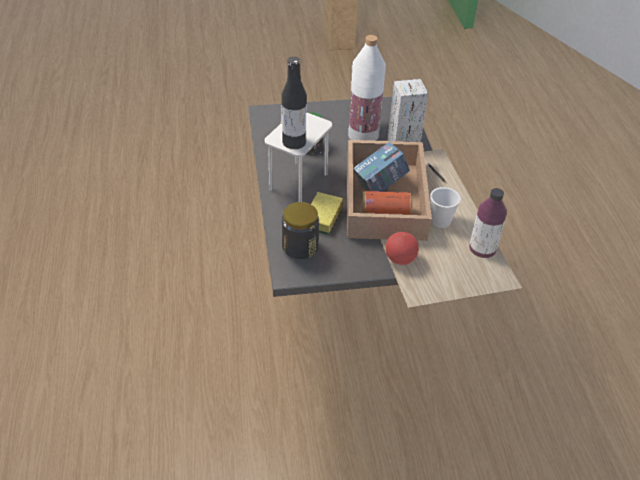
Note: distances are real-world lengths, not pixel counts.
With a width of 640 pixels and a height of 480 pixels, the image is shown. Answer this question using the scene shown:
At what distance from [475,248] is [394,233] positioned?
19.8 centimetres

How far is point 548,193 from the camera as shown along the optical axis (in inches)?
131.63

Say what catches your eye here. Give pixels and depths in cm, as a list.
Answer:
- cup [443,206]: 175.1 cm
- can [387,203]: 178.4 cm

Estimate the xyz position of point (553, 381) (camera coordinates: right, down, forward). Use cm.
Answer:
(84.8, 51.4, 261.0)

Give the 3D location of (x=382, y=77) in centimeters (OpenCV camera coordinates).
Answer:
(16.7, -43.4, 191.8)

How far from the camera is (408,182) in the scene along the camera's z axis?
193.2 centimetres

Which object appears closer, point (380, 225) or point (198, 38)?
point (380, 225)

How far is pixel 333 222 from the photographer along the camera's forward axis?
179.8 centimetres

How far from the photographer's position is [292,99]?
65.38 inches

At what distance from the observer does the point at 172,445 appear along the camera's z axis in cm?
239.6

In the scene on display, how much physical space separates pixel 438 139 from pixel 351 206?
1.980 m

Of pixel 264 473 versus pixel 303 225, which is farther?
pixel 264 473

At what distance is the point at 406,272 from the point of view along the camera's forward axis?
170.5 cm

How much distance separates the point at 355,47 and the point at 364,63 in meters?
2.438

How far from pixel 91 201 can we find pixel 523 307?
192.5 centimetres

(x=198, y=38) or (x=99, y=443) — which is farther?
(x=198, y=38)

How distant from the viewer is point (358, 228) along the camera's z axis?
1758 millimetres

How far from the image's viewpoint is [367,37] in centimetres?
186.5
